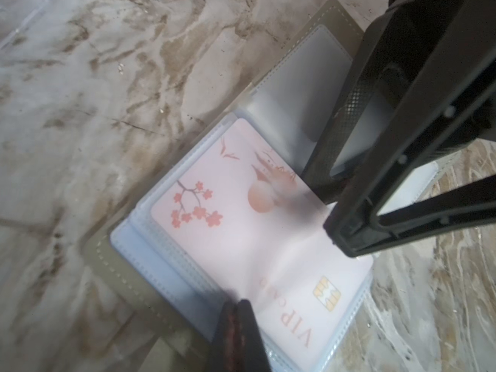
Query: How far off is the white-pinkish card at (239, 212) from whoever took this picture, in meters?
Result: The camera is 0.098 meters from the white-pinkish card at (239, 212).
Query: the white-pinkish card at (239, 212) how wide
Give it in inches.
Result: Probably around 2.1 inches.
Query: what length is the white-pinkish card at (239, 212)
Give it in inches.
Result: close to 3.2 inches
